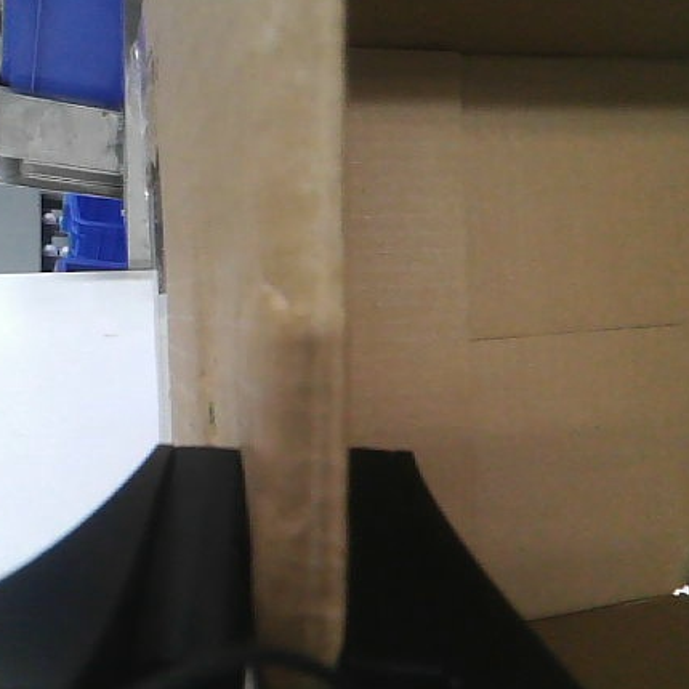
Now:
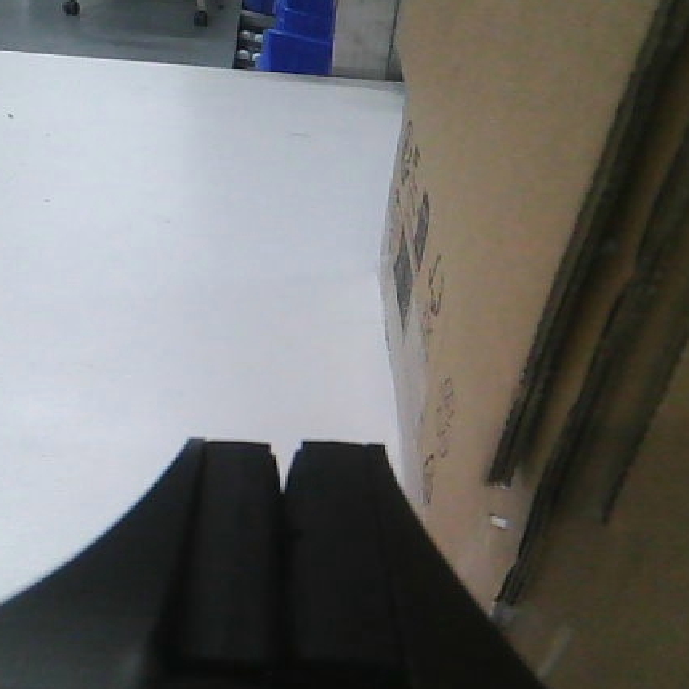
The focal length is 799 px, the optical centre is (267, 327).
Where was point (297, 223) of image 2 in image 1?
[115, 424]
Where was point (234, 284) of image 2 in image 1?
[77, 485]
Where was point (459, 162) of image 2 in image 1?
hidden
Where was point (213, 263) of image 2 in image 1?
[60, 469]
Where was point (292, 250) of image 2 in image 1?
[114, 449]
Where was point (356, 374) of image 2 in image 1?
hidden
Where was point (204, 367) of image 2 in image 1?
hidden
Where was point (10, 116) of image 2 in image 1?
out of view
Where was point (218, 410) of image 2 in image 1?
hidden
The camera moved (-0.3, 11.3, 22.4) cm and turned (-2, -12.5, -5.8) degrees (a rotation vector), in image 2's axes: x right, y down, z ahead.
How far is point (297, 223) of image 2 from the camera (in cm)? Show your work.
Same point in image 1: (115, 424)
Lens distortion: small
With the camera's turn undone = (115, 424) rotated by (2, 12.5, 5.8) degrees = (284, 387)
Parallax in y = 387 - 223 = 164 px
Pixels from centre = 387 - 327 = 60 px
Depth = (focal length · move down - pixels from centre · move ahead) / parallax = (799 · 11.3 - 60 · 22.4) / 164 = (9028.7 - 1344) / 164 = 7684.7 / 164 = 46.9 cm
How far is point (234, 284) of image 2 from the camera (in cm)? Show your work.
Same point in image 1: (77, 485)
Lens distortion: small
With the camera's turn undone = (77, 485) rotated by (2, 12.5, 5.8) degrees = (242, 441)
Parallax in y = 441 - 284 = 157 px
Pixels from centre = 441 - 327 = 114 px
Depth = (focal length · move down - pixels from centre · move ahead) / parallax = (799 · 11.3 - 114 · 22.4) / 157 = (9028.7 - 2553.6) / 157 = 6475.1 / 157 = 41.2 cm
